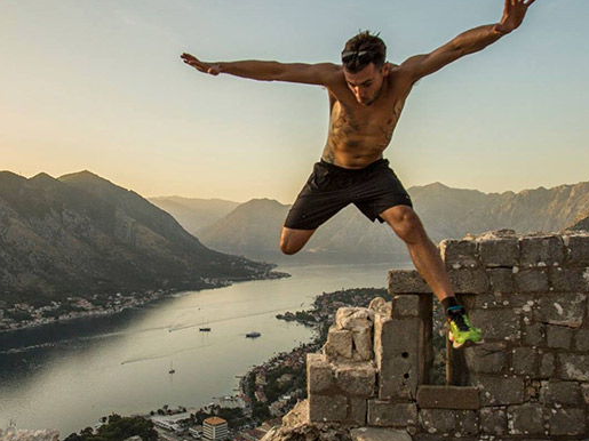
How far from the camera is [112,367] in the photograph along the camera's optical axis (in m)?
41.5

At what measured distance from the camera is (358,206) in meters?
3.95

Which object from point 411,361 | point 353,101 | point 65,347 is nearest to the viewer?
point 353,101

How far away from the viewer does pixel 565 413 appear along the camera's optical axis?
15.2 feet

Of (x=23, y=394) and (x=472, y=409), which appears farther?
(x=23, y=394)

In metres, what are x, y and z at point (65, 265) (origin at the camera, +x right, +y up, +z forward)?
(-33.36, -6.57, 71.35)

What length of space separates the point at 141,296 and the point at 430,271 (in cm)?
7491

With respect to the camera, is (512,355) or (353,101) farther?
(512,355)

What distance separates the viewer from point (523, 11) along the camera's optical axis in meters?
3.25

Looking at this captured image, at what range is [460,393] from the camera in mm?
4607

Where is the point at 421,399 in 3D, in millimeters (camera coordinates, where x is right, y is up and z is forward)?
(1029, -1515, 4589)

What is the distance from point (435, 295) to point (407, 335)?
497 millimetres

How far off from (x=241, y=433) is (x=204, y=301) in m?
50.4

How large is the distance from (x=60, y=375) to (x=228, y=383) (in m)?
13.2

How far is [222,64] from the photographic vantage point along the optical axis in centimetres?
356

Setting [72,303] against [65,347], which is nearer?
[65,347]

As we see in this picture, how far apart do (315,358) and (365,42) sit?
9.02 feet

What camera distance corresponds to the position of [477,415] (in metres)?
4.60

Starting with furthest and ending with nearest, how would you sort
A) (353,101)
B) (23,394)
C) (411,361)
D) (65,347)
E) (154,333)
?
1. (154,333)
2. (65,347)
3. (23,394)
4. (411,361)
5. (353,101)

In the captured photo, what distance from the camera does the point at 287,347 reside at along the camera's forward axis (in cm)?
4954

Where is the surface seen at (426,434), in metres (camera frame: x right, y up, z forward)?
(1.07, -1.82, 4.59)

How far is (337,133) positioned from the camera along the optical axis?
3.90 meters

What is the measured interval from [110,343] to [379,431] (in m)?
49.3
